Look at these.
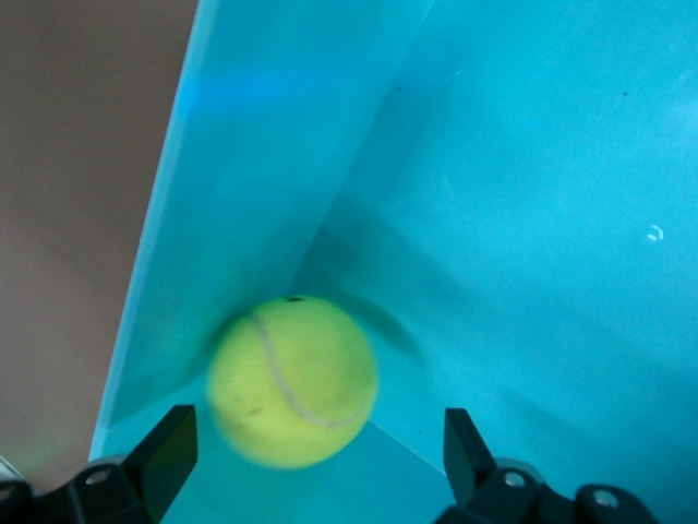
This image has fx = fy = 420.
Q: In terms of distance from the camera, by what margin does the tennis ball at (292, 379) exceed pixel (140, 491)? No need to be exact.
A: roughly 36 mm
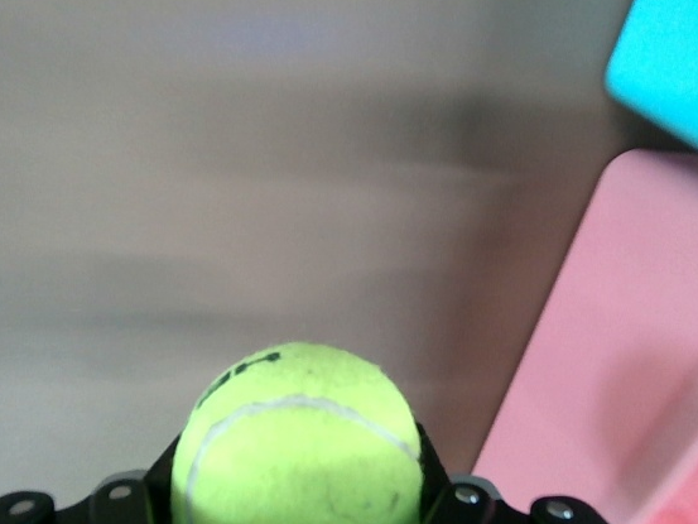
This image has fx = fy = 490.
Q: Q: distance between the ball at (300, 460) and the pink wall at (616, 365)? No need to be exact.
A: roughly 141 mm
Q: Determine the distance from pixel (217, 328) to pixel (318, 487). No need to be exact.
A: roughly 112 mm
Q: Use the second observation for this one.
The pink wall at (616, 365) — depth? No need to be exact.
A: roughly 188 mm
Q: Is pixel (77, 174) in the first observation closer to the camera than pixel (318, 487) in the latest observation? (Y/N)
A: N
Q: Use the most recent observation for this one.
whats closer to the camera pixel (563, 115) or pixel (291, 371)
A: pixel (291, 371)
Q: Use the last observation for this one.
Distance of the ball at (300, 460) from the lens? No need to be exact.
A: roughly 105 mm
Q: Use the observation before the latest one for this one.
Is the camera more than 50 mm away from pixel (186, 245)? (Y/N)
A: Y
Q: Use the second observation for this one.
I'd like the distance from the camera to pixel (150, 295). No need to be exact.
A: roughly 189 mm
